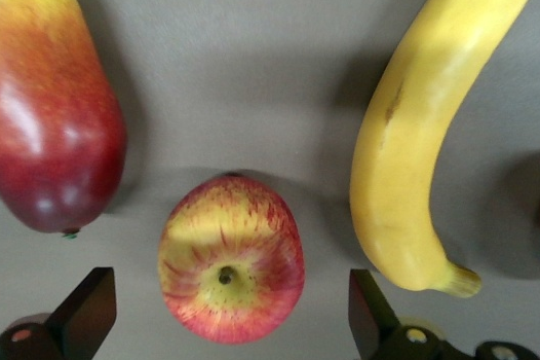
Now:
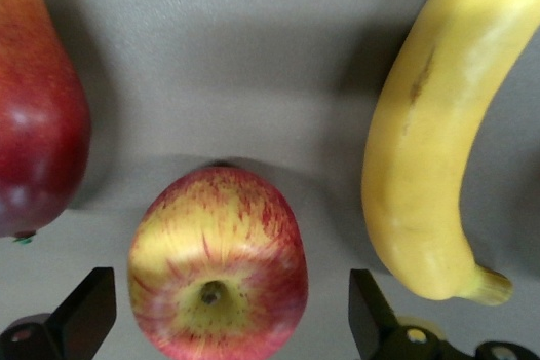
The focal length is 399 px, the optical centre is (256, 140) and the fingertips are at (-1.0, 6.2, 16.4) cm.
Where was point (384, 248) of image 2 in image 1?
[368, 244]
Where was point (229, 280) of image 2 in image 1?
[241, 265]
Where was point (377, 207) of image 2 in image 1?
[361, 209]
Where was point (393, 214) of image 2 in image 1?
[374, 215]
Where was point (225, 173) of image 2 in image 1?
[236, 181]
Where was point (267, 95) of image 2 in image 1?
[271, 117]
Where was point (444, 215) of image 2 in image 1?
[416, 216]
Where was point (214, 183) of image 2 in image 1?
[228, 188]
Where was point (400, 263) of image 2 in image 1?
[382, 257]
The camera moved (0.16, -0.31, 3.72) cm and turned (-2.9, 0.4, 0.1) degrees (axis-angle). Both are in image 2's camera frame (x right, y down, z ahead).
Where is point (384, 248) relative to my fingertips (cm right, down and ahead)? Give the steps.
Match in image 1: (368, 244)
Lens distortion: small
Corrected for the turn = (368, 244) rotated by (2.9, -0.4, -0.1) degrees = (364, 222)
Disparity in y = 222 − 248 = -26 px
Pixels from centre = 222 − 140 = 82 px
Depth = (focal length × move down − pixels from centre × move ahead) / disparity = (399 × (-0.31) − 82 × 3.72) / (-26) = (-123.69 − 305.04) / (-26) = -428.73 / (-26) = 16.5 cm
Right of the camera = (x − centre x) × depth / focal length = (384 − 256) × 16.5 / 399 = 5.3 cm
Down from the camera = (y − centre y) × depth / focal length = (248 − 140) × 16.5 / 399 = 4.5 cm
Offset = (right, down, depth) − fingertips = (5.3, 4.5, 16.5) − (-1.0, 6.2, 16.4) = (6.3, -1.7, 0.1) cm
Is that point where the fingertips would close? no
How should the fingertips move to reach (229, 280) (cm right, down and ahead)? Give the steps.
Match in image 1: (241, 265)
Lens distortion: small
Corrected for the turn = (241, 265) rotated by (2.9, -0.4, -0.1) degrees = (239, 243)
Disparity in y = 243 − 280 = -37 px
Pixels from centre = 243 − 140 = 103 px
Depth = (focal length × move down − pixels from centre × move ahead) / disparity = (399 × (-0.31) − 103 × 3.72) / (-37) = (-123.69 − 383.16) / (-37) = -506.85 / (-37) = 13.7 cm
Right of the camera = (x − centre x) × depth / focal length = (229 − 256) × 13.7 / 399 = -0.9 cm
Down from the camera = (y − centre y) × depth / focal length = (280 − 140) × 13.7 / 399 = 4.8 cm
Offset = (right, down, depth) − fingertips = (-0.9, 4.8, 13.7) − (-1.0, 6.2, 16.4) = (0.1, -1.4, -2.7) cm
Is that point where the fingertips would close? maybe
